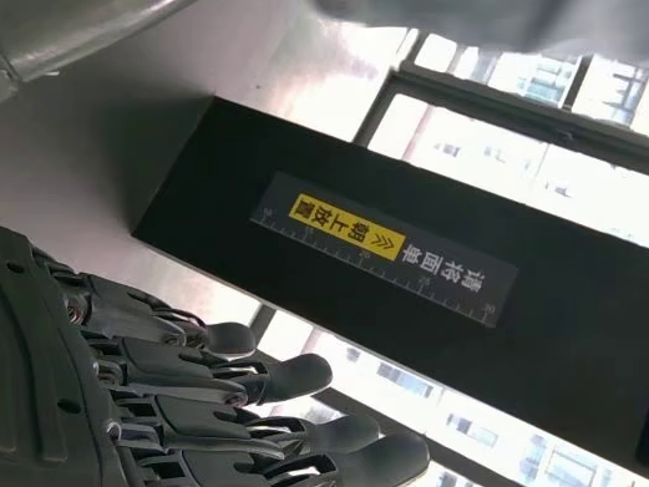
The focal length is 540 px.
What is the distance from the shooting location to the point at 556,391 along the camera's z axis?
0.356 m

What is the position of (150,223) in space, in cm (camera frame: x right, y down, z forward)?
(-14.5, -1.7, 44.1)

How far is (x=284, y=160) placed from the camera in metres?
0.440

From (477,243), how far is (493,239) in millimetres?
12

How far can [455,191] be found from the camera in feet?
1.344

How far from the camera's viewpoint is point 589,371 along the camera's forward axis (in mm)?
357

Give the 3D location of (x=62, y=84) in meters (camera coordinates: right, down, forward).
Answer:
(-0.160, -0.098, 0.322)

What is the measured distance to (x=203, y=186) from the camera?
44.4 centimetres

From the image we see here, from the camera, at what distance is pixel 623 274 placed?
373mm

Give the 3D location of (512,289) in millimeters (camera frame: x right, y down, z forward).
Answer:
(131, 32, 381)

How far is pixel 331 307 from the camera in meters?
0.396

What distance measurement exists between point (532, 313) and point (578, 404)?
0.210ft

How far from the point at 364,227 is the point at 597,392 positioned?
192 millimetres

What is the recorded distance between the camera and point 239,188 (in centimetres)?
43.8

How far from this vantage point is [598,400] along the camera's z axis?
35.1 cm

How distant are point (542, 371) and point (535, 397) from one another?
18 mm

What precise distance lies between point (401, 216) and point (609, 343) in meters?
0.164

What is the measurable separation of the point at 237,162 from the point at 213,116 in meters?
0.052
